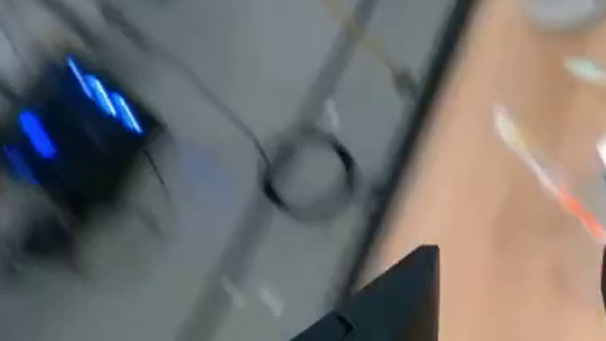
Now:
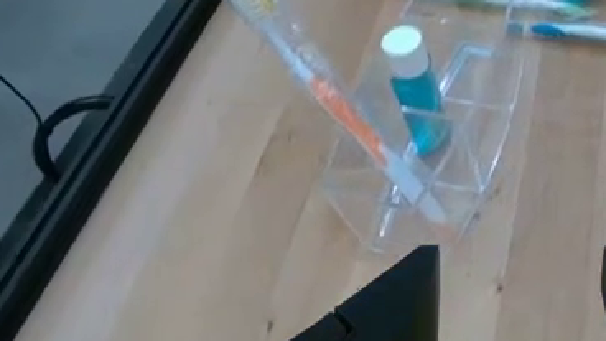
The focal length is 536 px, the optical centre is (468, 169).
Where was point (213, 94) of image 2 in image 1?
[448, 172]
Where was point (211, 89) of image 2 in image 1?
[446, 168]
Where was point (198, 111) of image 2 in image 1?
[439, 186]
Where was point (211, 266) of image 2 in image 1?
[466, 309]
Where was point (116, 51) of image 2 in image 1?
[308, 89]
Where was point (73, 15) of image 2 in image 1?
[274, 60]
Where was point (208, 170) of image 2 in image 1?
[453, 234]
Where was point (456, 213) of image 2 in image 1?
out of view
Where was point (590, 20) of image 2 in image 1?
out of view
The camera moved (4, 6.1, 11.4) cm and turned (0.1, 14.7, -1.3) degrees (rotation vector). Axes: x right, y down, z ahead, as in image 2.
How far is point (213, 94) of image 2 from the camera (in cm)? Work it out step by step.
In image 1: (448, 172)
Lens distortion: small
With the camera's turn undone = (448, 172) rotated by (-0.1, -14.7, 1.3) degrees = (306, 171)
Parallax in x = 306 - 213 = 93 px
Pixels from centre = 306 - 468 = -162 px
Depth = (focal length × move right - pixels from centre × move ahead) / parallax = (536 × 4 - (-162) × 11.4) / 93 = (2144 - (-1846.8)) / 93 = 3990.8 / 93 = 42.9 cm
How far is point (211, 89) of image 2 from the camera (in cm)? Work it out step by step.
In image 1: (446, 168)
Lens distortion: small
With the camera's turn undone = (446, 168) rotated by (-0.1, -14.7, 1.3) degrees = (304, 167)
Parallax in x = 304 - 211 = 93 px
Pixels from centre = 304 - 468 = -164 px
Depth = (focal length × move right - pixels from centre × move ahead) / parallax = (536 × 4 - (-164) × 11.4) / 93 = (2144 - (-1869.6)) / 93 = 4013.6 / 93 = 43.2 cm
